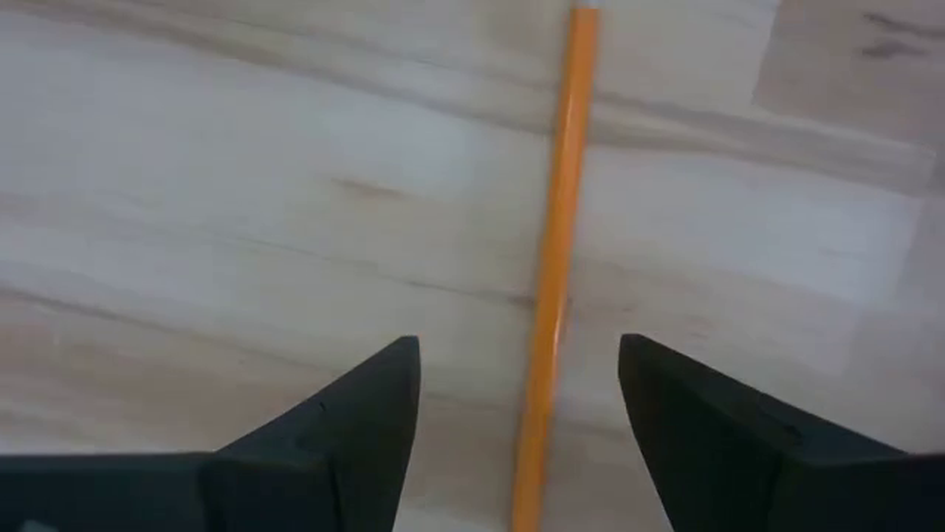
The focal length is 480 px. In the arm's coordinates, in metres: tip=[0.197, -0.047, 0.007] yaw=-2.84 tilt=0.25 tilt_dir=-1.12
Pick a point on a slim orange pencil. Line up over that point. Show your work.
Slim orange pencil: at (557, 266)
Where the gripper would land: (515, 327)
Gap right in the picture ~ 0.011 m
Gap up in the picture ~ 0.016 m
Picture right, in the arm's axes = (cos(yaw), sin(yaw)) = (cos(-2.84), sin(-2.84)) = (-0.955, -0.297)
Picture up, in the arm's axes = (-sin(yaw), cos(yaw)) = (0.297, -0.955)
Move = gap right * picture right + gap up * picture up = 0.011 * (-0.955, -0.297) + 0.016 * (0.297, -0.955) = (-0.006, -0.019) m
Goal = tip + move = (0.197, -0.047) + (-0.006, -0.019) = (0.191, -0.066) m
Length of the move = sqrt((-0.006)**2 + (-0.019)**2) = 0.01992 m
Lined up before the move (within 0.02 m)? 0.01992 < 0.02, so yes
